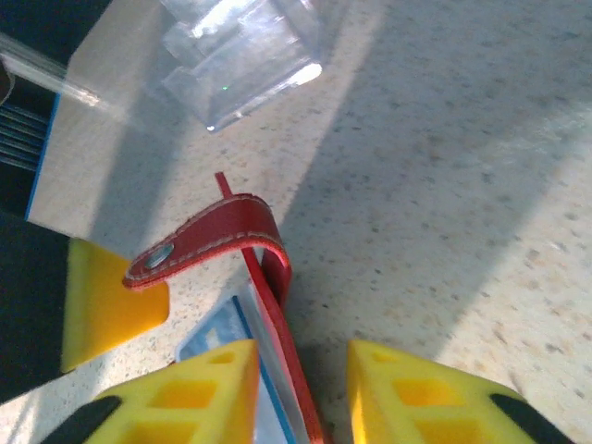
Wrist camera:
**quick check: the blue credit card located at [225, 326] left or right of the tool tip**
left

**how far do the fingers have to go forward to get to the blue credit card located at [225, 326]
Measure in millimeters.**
75

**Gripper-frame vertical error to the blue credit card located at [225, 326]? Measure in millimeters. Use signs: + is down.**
56

